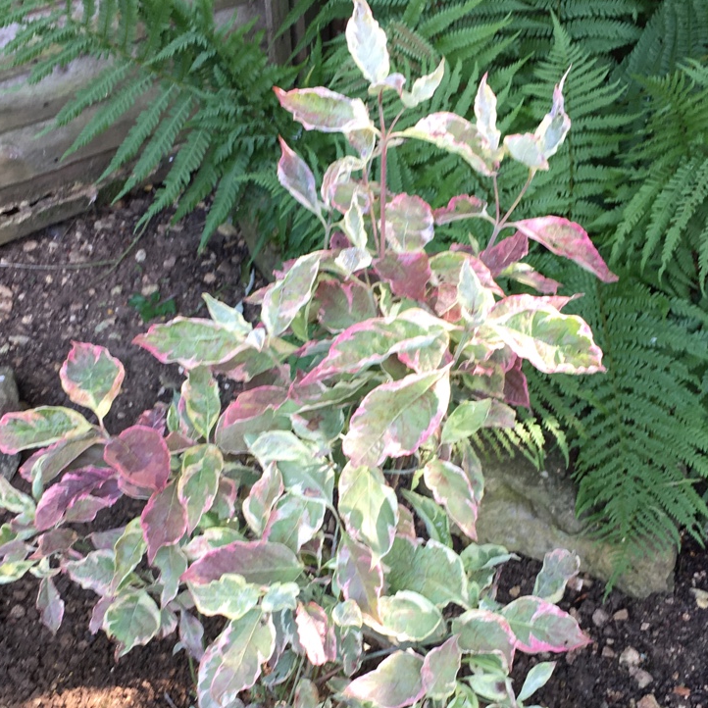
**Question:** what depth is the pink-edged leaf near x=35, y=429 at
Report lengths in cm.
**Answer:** The pink-edged leaf near x=35, y=429 is at a depth of 83.7 cm.

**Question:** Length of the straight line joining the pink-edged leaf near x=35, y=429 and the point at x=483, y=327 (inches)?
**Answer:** The point at x=483, y=327 lies at a distance from the pink-edged leaf near x=35, y=429 of about 10.9 in.

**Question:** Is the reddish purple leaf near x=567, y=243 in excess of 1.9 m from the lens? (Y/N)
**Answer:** N

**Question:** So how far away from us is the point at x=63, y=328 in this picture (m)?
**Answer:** The point at x=63, y=328 is at a depth of 1.566 m.

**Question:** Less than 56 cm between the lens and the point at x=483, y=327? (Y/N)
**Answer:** N

